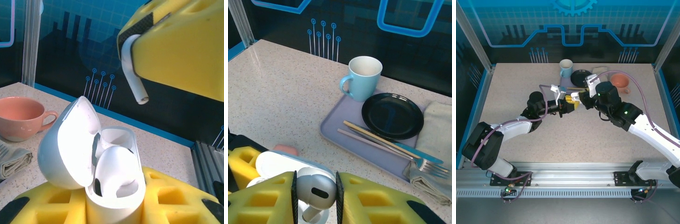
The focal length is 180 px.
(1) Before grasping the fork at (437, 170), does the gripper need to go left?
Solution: No
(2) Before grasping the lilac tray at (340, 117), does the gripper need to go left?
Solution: No
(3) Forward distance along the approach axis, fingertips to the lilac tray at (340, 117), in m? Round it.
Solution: 0.36 meters from the fingertips.
